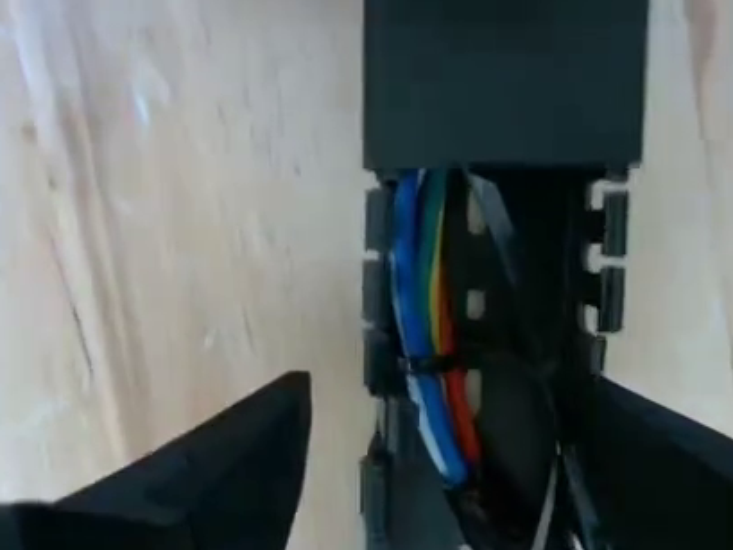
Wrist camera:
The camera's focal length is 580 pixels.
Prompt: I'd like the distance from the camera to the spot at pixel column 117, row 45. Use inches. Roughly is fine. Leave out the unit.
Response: 6

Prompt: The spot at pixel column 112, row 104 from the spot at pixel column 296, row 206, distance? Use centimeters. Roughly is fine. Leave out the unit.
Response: 6

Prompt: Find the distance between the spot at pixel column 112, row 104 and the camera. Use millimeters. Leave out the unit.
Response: 162

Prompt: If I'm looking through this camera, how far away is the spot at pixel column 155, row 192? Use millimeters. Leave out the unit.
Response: 163

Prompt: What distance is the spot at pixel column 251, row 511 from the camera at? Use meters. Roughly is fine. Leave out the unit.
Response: 0.07

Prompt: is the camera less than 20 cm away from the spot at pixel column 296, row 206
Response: Yep

